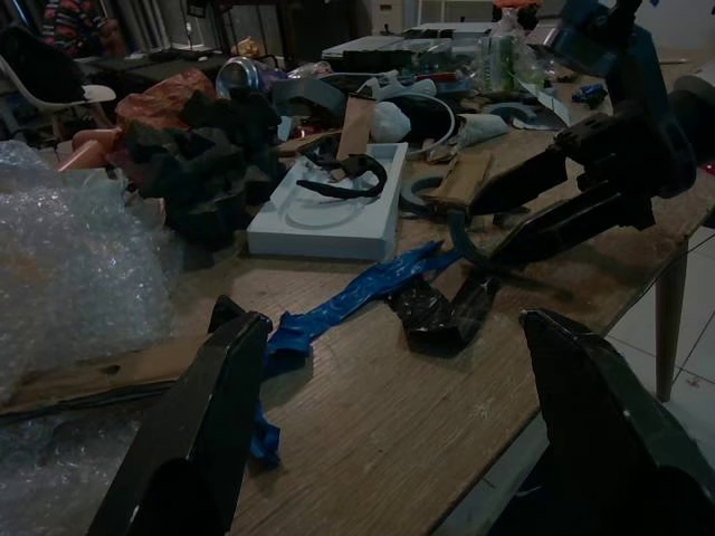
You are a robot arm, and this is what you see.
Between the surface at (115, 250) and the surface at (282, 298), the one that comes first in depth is the surface at (115, 250).
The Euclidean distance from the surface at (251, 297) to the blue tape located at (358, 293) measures 0.074 metres.
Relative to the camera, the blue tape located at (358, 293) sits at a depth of 0.298 metres.
